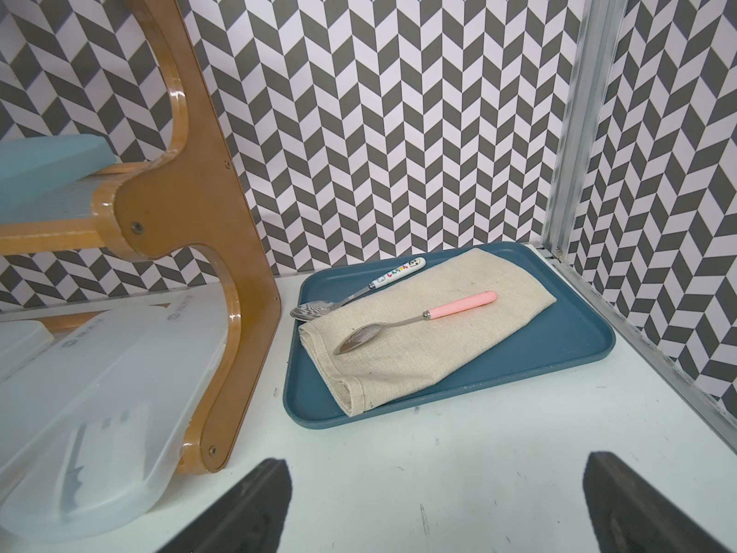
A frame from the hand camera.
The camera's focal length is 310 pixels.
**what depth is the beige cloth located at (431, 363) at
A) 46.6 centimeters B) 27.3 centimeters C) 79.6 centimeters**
B)

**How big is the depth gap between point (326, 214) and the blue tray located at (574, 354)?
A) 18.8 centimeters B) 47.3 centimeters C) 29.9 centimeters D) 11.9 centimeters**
A)

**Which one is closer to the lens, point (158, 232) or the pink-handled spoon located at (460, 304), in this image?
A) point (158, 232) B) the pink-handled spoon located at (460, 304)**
A)

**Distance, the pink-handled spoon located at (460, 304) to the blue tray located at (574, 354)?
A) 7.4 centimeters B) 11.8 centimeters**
B)

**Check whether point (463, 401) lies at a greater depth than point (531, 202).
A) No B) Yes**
A)

